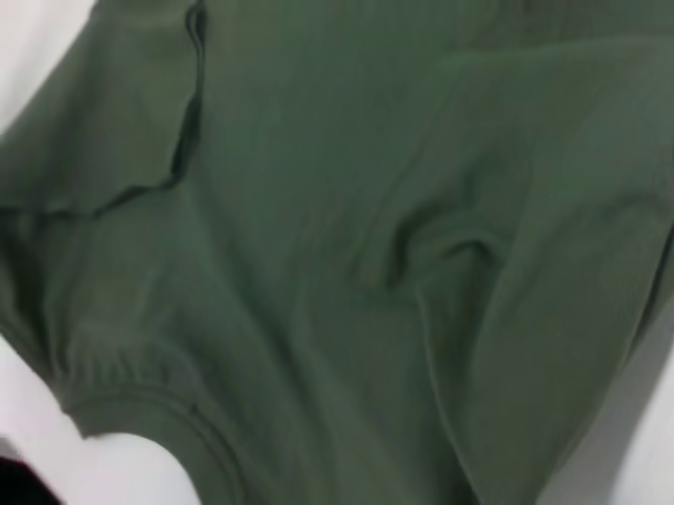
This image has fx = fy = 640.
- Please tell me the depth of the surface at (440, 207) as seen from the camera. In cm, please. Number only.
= 26.6
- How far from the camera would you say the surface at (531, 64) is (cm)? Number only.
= 26.6
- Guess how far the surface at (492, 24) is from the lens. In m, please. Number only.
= 0.281
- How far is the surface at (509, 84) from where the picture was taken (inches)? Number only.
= 10.5
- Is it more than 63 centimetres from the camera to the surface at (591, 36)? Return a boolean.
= False
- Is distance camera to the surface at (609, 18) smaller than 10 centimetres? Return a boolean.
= False
